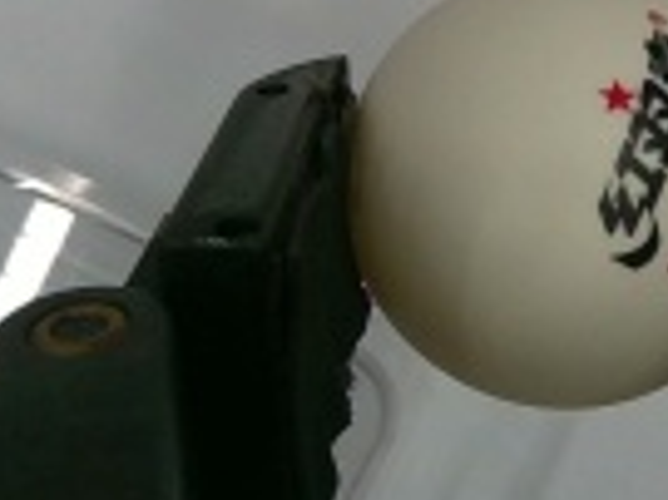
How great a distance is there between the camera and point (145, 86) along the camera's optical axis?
10.41 inches

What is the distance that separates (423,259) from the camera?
0.09 metres

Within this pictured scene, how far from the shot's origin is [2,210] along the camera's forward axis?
27.2cm

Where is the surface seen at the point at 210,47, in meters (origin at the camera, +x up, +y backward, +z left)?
(0.049, -0.261, 0.029)

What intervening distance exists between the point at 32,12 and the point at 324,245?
0.671 ft

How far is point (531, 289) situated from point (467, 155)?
0.01 m

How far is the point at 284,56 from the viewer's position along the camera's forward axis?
0.849 ft

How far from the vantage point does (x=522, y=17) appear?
0.09 m

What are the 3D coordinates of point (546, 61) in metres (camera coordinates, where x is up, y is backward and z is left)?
(0.015, -0.085, -0.017)

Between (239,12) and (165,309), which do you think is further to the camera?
(239,12)

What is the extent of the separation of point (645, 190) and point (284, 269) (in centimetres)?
2.9

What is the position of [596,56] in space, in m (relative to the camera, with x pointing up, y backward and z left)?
(0.016, -0.084, -0.021)

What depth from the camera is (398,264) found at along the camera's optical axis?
9.2 centimetres

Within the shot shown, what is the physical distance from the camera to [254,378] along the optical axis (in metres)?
0.08

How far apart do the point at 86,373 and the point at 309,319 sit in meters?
0.02

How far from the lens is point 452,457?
0.841 feet

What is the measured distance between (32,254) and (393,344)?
0.295 feet

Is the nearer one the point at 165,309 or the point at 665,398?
the point at 165,309

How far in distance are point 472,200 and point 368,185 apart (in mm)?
12

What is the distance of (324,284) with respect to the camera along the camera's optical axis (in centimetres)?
8.6
